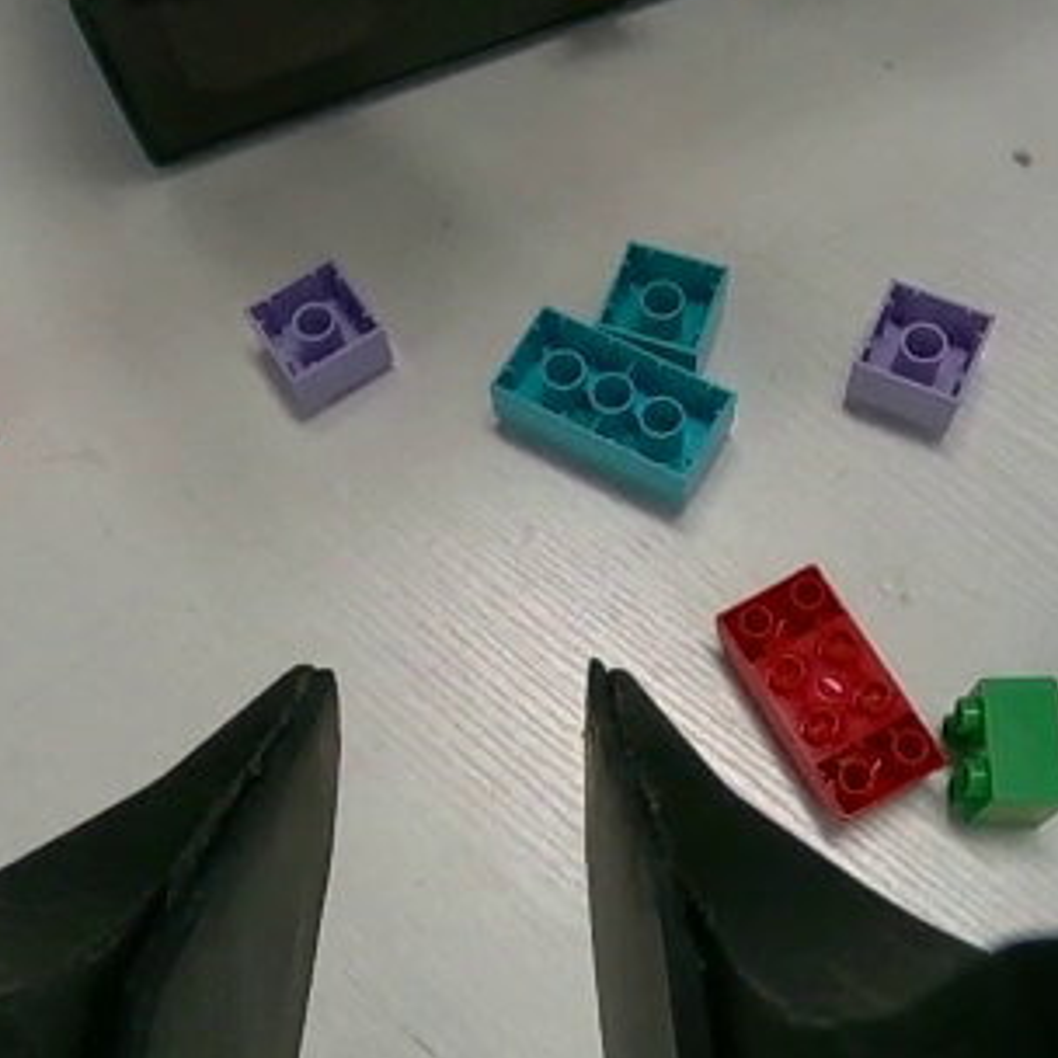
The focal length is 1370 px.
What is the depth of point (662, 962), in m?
0.078
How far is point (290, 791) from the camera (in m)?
0.120
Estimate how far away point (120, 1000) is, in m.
0.071
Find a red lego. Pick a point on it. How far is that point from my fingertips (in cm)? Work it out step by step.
Where the fingertips would meet: pixel (458, 701), depth ≈ 14.9 cm
Red lego: pixel (826, 687), depth ≈ 35.5 cm
Forward = object depth - fingertip depth = 35.5 - 14.9 = 20.6 cm
Right of the fingertips ≈ 8.7 cm
Down from the fingertips ≈ 1.9 cm
Straight-line distance = √(forward² + right² + down²) = √(20.6² + 8.7² + 1.9²) = 22.4 cm
